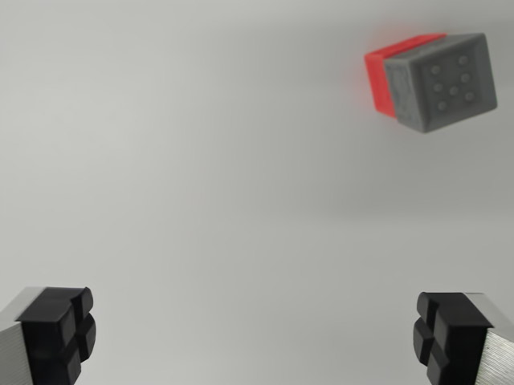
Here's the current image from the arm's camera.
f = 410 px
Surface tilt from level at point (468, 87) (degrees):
1
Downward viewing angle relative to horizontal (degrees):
73
